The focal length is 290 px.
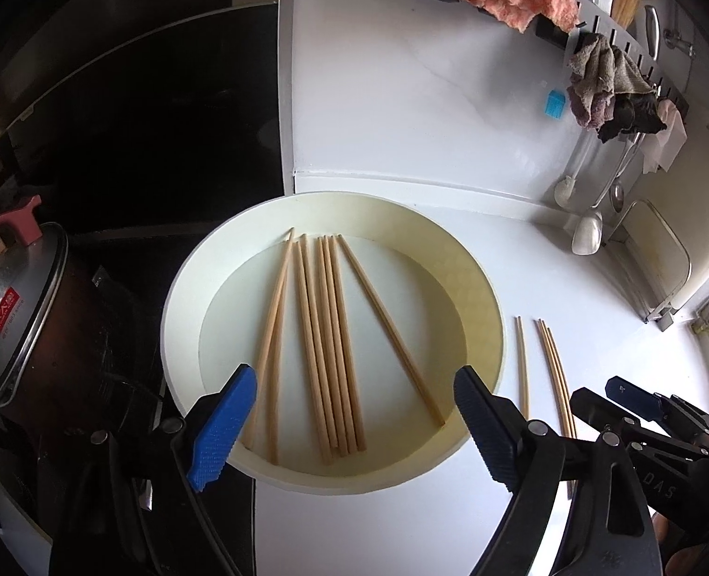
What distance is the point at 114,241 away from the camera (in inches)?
13.63

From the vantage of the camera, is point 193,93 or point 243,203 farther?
point 243,203

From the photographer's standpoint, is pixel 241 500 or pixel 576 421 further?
pixel 576 421

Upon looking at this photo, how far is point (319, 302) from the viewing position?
10.86 inches

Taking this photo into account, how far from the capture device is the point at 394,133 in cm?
35.8

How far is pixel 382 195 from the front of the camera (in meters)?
0.429

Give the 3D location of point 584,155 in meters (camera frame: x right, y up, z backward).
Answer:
(0.397, 0.231, -0.337)

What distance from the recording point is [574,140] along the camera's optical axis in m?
0.330

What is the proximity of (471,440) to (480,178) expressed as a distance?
0.385 m

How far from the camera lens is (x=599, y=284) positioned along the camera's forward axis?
38.2cm

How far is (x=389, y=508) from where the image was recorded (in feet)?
0.610

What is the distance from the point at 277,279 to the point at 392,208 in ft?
0.471

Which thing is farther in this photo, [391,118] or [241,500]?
[391,118]

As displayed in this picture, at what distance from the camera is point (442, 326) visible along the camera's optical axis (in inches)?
10.80

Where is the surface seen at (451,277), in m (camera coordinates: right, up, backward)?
(0.102, 0.012, -0.290)

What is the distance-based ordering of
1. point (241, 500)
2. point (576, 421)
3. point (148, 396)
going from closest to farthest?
point (241, 500) < point (148, 396) < point (576, 421)

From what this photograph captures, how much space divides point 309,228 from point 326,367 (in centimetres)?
16.6

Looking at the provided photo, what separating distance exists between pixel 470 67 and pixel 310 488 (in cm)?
46.2

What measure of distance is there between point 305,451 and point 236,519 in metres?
0.095

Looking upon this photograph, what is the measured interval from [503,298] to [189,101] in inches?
17.61

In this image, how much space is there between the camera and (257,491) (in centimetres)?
18.5

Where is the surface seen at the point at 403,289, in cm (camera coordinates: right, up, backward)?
(5.2, -0.2, -29.9)

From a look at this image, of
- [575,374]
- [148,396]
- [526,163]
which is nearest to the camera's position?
[148,396]
